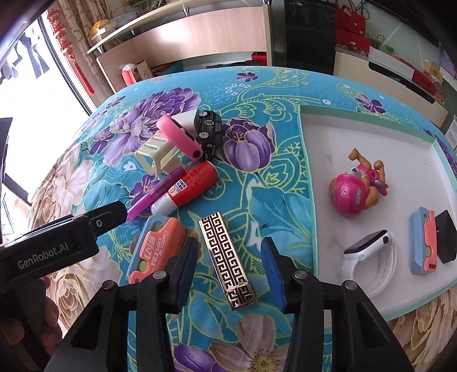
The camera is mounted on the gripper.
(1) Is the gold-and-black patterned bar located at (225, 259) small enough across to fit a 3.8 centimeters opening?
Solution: yep
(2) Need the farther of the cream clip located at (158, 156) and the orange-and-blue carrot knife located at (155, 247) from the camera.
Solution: the cream clip
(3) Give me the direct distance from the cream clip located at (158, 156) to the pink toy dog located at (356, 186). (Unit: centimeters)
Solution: 17.4 centimeters
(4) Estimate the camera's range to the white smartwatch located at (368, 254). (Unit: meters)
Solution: 0.089 meters
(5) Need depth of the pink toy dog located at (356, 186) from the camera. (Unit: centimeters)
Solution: 10.8 centimeters
